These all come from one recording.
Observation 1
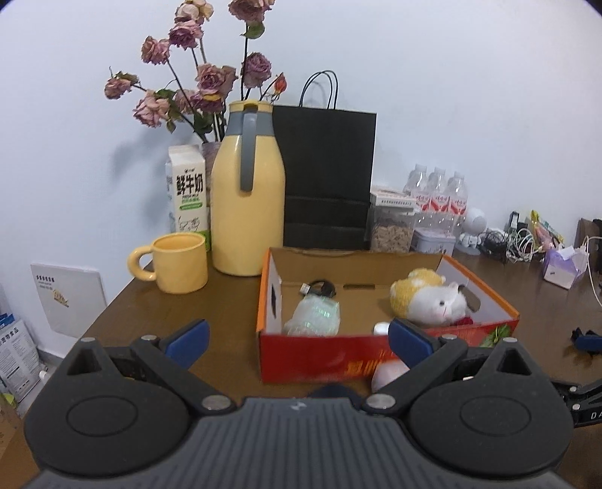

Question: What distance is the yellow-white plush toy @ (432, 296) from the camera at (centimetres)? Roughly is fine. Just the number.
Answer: 34

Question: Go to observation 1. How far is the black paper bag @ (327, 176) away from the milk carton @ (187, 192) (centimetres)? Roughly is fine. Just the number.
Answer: 30

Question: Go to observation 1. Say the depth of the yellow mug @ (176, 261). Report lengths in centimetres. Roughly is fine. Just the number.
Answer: 41

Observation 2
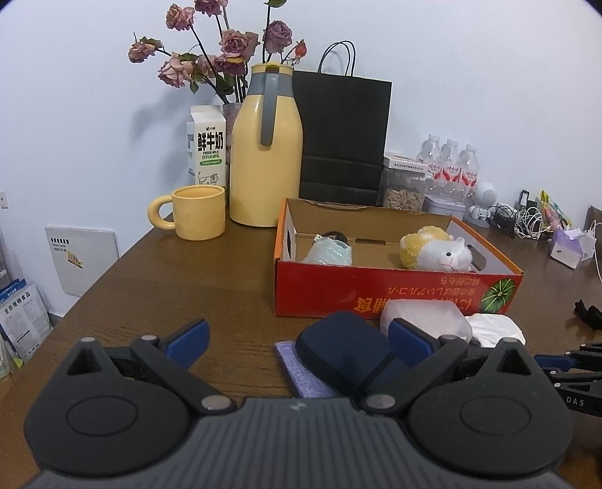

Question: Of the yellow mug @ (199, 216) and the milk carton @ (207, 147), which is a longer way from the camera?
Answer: milk carton

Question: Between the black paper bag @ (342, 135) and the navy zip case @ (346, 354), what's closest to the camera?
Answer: navy zip case

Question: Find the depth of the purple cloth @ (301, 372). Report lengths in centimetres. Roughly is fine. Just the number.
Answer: 20

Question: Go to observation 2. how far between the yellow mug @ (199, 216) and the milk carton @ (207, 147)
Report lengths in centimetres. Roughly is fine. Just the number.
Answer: 20

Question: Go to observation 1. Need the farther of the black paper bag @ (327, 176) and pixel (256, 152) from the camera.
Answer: black paper bag @ (327, 176)

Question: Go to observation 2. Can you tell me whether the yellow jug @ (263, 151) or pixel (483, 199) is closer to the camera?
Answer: yellow jug @ (263, 151)

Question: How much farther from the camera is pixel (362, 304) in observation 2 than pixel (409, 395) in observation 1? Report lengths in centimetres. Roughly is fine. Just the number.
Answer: 23

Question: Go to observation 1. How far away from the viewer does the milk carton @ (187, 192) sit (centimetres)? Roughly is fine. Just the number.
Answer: 53

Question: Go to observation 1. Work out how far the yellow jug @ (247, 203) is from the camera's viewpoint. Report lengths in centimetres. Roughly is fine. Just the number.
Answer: 46

